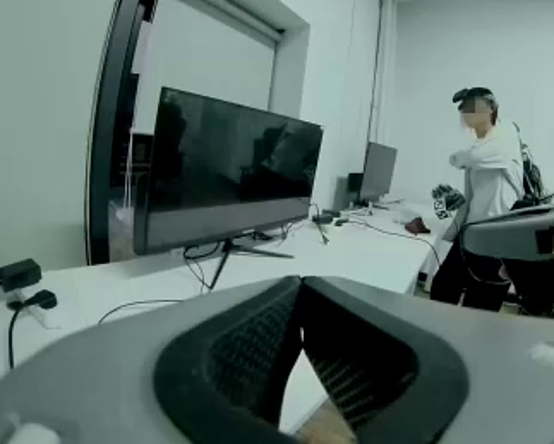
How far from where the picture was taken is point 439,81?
1.806m

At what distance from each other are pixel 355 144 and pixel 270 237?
119.2 cm

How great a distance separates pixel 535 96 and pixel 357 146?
1.618m

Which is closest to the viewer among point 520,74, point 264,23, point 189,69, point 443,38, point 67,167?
point 67,167

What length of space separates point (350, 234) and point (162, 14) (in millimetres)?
1248

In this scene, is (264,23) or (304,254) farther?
(264,23)

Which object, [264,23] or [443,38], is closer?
[264,23]

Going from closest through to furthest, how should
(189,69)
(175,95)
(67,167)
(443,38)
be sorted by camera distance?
1. (175,95)
2. (67,167)
3. (189,69)
4. (443,38)

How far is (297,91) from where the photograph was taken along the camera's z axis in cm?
118.5

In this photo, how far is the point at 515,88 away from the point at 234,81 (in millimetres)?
2256

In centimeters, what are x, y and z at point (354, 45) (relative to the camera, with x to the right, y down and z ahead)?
(54.9, -124.5, 150.1)

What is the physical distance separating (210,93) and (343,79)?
0.955 metres

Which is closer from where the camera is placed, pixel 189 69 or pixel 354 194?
pixel 189 69

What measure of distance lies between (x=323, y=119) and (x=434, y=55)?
4.987 ft

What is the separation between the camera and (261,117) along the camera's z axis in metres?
0.676

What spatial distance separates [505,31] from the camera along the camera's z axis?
1321mm

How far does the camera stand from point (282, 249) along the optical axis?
3.185 ft

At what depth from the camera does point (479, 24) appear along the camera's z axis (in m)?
1.434

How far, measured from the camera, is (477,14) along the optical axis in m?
1.409

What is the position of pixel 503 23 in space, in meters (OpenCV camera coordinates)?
(1.983, -1.603, 1.301)

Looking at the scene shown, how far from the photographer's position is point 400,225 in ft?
4.683

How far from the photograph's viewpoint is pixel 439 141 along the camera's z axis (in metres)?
1.941

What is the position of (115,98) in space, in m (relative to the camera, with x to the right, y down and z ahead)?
(-0.577, -0.398, 0.762)
